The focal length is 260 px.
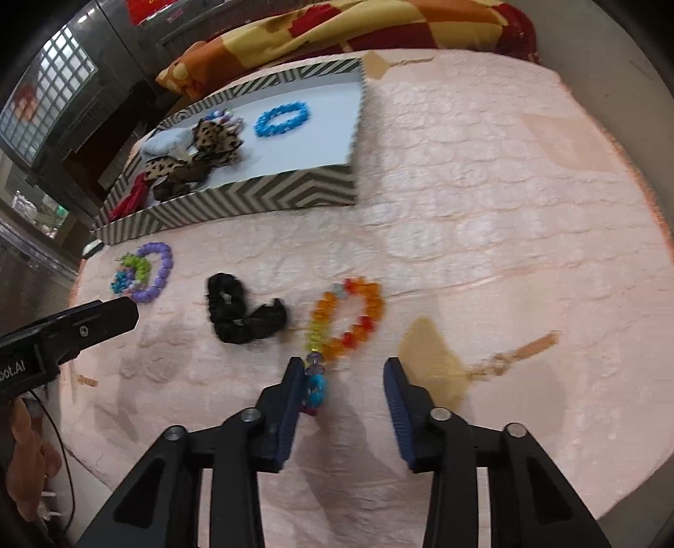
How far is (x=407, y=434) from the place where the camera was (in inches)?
2.98

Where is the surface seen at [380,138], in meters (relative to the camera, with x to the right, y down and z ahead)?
(0.035, -0.138, 0.191)

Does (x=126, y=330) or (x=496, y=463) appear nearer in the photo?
(x=496, y=463)

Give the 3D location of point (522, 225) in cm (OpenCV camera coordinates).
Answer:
(12.5, -5.0, 14.0)

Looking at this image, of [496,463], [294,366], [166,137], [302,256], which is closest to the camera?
[496,463]

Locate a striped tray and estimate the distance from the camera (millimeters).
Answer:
(236, 197), 161 millimeters

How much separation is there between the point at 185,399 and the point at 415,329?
0.152 metres

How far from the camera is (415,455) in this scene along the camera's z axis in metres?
0.065

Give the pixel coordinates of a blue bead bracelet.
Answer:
[281, 115]

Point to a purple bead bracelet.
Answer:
(161,269)

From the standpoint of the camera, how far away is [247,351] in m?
0.146

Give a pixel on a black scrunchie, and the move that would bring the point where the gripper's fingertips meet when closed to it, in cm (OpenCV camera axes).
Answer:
(242,314), offset (-5.8, -2.7, 1.6)

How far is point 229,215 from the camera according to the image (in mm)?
183

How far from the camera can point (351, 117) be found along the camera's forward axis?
0.205m

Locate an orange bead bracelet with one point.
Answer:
[349, 315]

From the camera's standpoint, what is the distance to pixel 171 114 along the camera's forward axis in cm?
40.0

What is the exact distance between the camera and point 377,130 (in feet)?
0.642

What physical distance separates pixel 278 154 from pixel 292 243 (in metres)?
0.102

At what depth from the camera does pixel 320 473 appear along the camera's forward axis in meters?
0.115

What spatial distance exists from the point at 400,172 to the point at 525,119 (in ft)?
0.623

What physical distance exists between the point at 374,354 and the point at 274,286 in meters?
0.074

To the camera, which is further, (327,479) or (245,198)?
(245,198)
